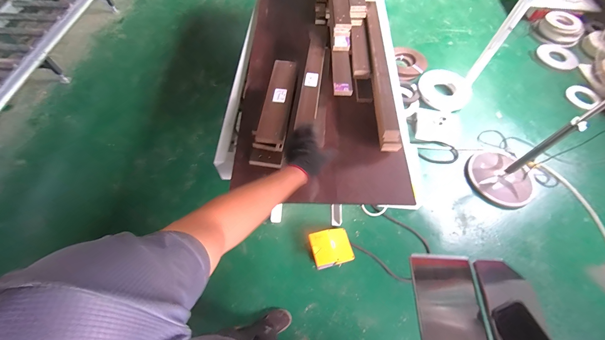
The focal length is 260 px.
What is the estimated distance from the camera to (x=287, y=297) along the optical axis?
1.381 meters

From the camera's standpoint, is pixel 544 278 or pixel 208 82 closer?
pixel 544 278

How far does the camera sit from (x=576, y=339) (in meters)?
1.342

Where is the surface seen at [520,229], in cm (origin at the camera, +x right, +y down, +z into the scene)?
(135.2, 36.6, 162.8)

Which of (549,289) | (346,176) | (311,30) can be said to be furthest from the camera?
(549,289)

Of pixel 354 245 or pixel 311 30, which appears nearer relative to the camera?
pixel 311 30

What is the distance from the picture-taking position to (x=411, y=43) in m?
2.502

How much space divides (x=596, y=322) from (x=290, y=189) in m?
1.831

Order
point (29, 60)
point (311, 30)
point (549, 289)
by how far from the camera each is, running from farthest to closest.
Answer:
1. point (29, 60)
2. point (549, 289)
3. point (311, 30)

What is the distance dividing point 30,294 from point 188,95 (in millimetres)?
2074

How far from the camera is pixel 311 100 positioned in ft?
2.828

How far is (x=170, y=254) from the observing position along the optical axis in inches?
10.10

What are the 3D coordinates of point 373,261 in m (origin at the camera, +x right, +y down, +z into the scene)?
(0.405, 0.524, 1.508)

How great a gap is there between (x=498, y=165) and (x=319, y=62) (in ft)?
4.985

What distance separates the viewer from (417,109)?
2.008 m

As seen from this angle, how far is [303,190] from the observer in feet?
2.761

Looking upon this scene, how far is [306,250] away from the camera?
58.40 inches

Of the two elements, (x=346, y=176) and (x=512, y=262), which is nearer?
(x=346, y=176)

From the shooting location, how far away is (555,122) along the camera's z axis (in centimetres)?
199.2

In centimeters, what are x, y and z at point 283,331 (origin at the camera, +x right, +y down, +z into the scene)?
(-9.7, 80.9, 131.4)

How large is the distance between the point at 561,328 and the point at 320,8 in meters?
2.052

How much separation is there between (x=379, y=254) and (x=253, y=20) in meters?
1.448

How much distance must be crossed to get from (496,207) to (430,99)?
0.909m
